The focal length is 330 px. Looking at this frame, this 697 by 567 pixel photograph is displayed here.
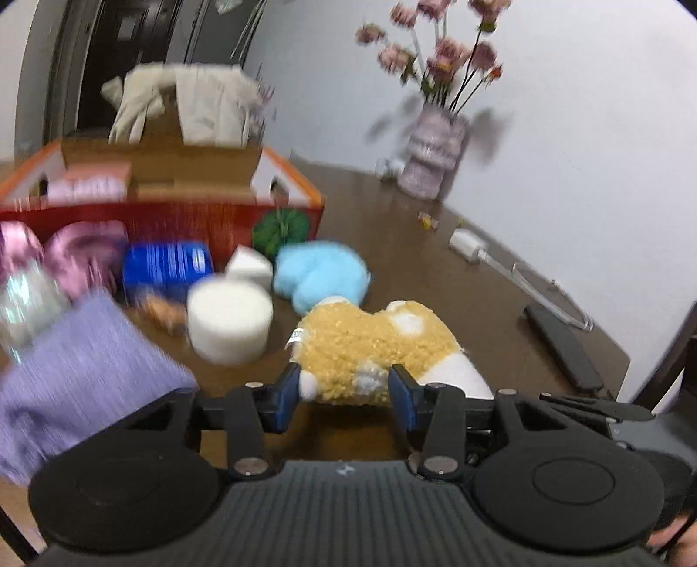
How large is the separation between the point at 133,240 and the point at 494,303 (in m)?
0.434

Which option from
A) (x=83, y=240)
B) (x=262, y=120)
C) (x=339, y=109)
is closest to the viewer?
(x=83, y=240)

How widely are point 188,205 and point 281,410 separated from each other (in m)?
0.208

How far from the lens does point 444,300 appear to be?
1.237 ft

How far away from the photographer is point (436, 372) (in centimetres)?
16.6

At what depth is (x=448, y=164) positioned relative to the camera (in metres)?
0.731

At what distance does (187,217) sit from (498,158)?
71.2 centimetres

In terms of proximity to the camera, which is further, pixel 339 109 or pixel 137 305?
pixel 339 109

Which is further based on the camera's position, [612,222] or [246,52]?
[246,52]

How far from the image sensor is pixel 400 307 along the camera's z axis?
0.193 meters

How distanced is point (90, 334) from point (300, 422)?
136 millimetres

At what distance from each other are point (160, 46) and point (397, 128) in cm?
420.2

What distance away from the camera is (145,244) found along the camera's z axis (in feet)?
0.776

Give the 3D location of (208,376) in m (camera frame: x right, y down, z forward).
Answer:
(-0.091, 0.056, 0.194)

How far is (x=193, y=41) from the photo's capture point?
6.488 ft

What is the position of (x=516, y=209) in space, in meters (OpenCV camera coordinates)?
(0.389, -0.187, 0.662)

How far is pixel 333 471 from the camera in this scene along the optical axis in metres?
0.059

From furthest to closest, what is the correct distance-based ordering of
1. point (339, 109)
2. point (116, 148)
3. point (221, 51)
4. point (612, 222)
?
point (221, 51)
point (339, 109)
point (612, 222)
point (116, 148)

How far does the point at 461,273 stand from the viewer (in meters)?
0.463

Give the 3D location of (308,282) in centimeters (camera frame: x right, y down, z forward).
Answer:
(-3.3, -0.7, 27.2)

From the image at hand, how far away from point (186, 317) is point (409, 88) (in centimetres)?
99.8

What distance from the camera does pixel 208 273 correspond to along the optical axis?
24.2cm

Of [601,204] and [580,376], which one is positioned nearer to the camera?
[580,376]
